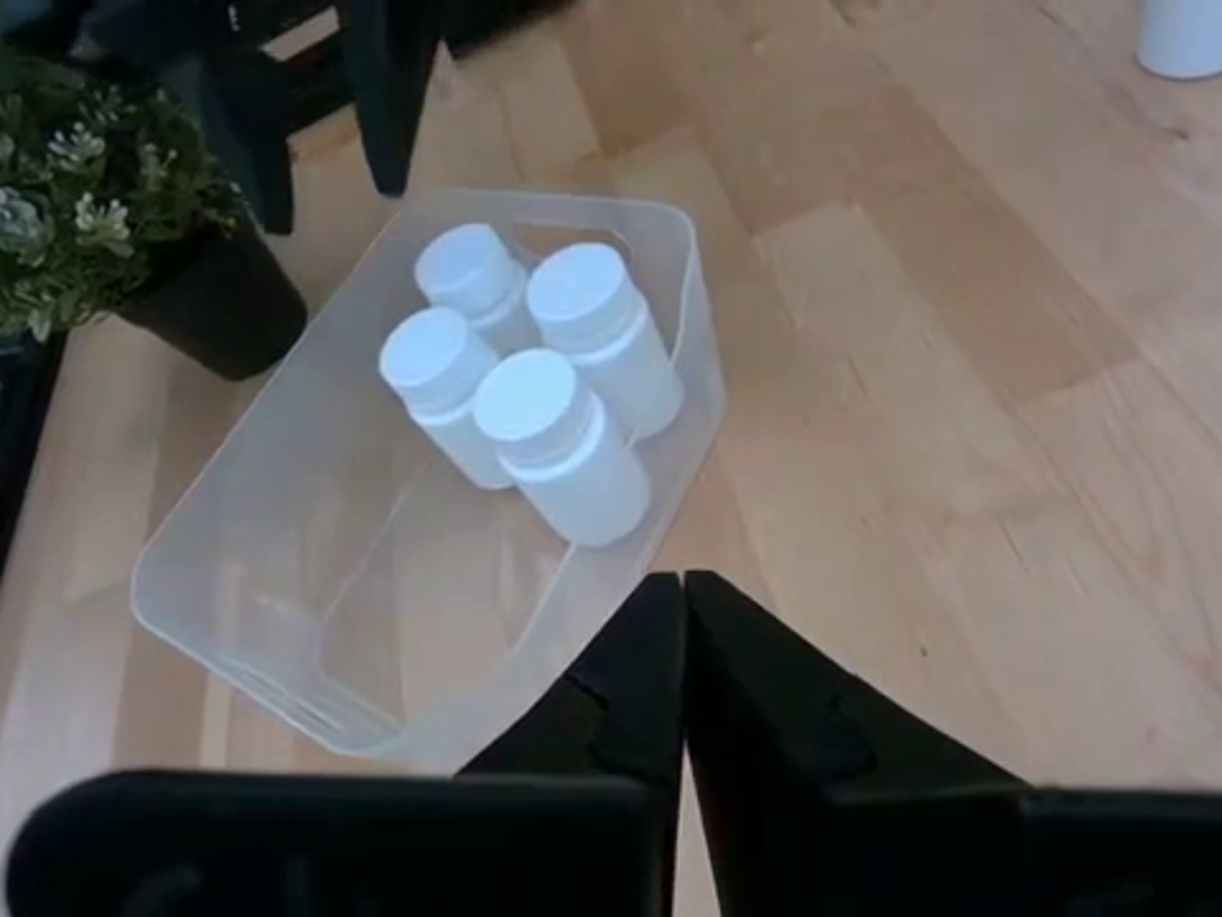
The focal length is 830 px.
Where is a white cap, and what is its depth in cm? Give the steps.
Location: (436, 357)
Opposite edges: (397, 394), (469, 329)
Span in the image = √((469 - 397)² + (394 - 329)²) = 97 px
Real span ≈ 3.4 cm
Depth = focal length · real span / span in the image = 830 · 3.4 / 97 = 29.1 cm
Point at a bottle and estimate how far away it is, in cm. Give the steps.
Location: (566, 457)
Opposite edges: (515, 478), (609, 420)
Span in the image = √((609 - 515)² + (478 - 420)²) = 110 px
Real span ≈ 3.6 cm
Depth = focal length · real span / span in the image = 830 · 3.6 / 110 = 27.2 cm
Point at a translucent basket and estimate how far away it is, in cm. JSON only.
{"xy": [375, 589], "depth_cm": 33.7}
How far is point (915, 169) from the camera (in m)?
0.350
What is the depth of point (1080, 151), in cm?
32.2
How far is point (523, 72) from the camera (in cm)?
51.6
